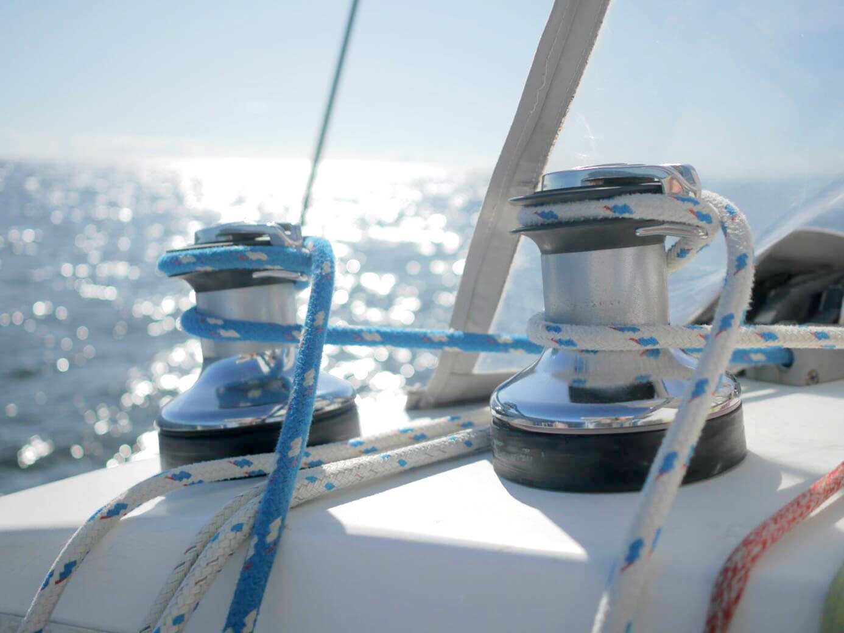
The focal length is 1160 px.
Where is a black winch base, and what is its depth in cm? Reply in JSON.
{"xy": [608, 456], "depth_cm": 61.9}
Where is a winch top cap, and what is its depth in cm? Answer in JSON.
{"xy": [614, 181], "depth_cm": 62.0}
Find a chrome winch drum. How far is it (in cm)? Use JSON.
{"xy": [607, 388], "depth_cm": 63.3}
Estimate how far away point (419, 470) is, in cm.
71.0
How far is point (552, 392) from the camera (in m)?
0.641
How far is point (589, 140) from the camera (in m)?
0.843
